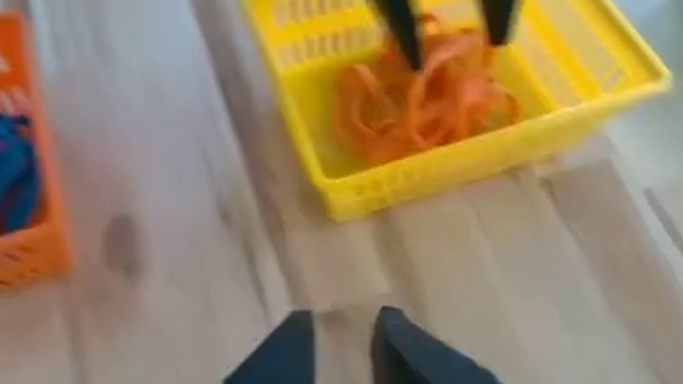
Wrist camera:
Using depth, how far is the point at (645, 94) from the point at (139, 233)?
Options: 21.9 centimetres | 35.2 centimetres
21.9 centimetres
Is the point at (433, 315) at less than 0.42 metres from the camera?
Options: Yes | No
Yes
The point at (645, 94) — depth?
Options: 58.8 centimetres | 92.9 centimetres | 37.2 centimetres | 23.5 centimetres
23.5 centimetres
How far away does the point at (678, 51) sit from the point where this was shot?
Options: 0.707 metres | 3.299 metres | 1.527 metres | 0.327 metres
0.327 metres
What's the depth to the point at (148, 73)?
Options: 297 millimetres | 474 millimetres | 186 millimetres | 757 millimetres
297 millimetres
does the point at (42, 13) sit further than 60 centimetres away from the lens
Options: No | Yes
No
